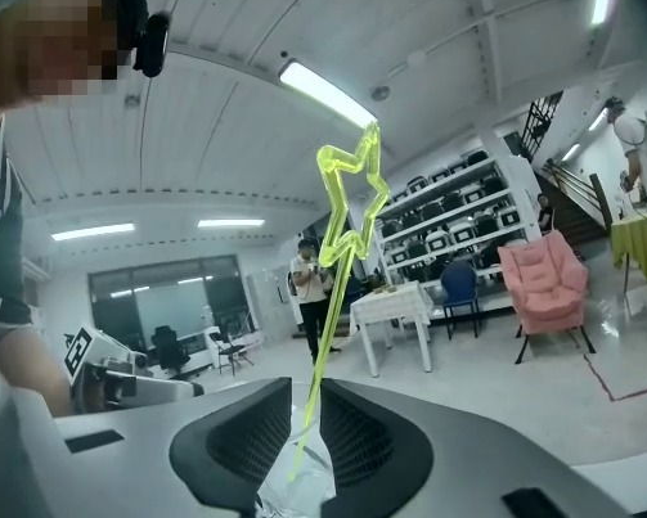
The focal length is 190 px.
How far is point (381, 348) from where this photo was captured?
231.7 centimetres

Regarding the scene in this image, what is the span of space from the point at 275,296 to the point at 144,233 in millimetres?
3259

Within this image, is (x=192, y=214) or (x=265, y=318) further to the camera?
(x=265, y=318)

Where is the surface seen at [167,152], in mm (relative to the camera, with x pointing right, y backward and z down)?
(-1722, -1718, -1267)

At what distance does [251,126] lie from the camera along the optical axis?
191.9cm

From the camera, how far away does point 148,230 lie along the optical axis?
288.1 centimetres

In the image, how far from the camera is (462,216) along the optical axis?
2497 millimetres

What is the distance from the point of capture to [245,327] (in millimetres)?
4526

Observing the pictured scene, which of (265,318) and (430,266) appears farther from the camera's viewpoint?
(265,318)

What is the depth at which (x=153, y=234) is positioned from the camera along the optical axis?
3.052 m

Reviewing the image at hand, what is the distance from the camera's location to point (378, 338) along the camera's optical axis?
2.737 meters

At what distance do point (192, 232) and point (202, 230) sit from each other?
0.723 feet

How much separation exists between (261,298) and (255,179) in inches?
109.86

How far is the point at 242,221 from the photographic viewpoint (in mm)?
3288

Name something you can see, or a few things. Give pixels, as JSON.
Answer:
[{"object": "cup", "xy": [296, 485]}, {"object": "star stick", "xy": [350, 197]}]

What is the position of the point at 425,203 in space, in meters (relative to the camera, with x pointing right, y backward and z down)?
(1.629, -2.953, -0.911)

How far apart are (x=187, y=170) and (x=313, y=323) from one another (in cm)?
267.4

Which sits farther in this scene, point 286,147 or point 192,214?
point 192,214
